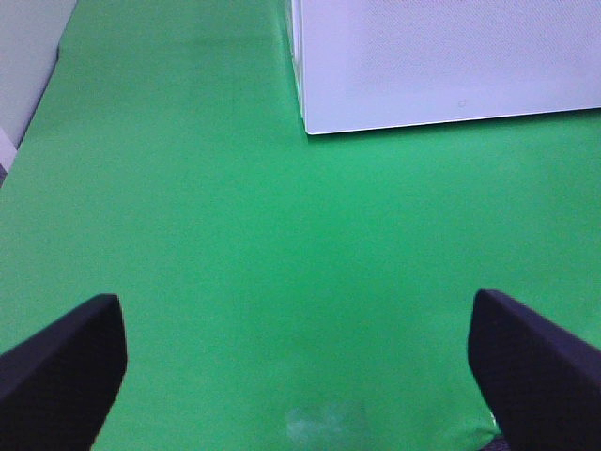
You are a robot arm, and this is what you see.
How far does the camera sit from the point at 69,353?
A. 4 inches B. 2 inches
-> A. 4 inches
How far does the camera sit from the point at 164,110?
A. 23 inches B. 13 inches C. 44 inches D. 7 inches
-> A. 23 inches
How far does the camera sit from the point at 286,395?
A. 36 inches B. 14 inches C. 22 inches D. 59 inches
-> B. 14 inches
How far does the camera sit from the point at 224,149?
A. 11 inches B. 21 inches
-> B. 21 inches
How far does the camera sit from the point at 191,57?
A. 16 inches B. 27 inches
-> B. 27 inches
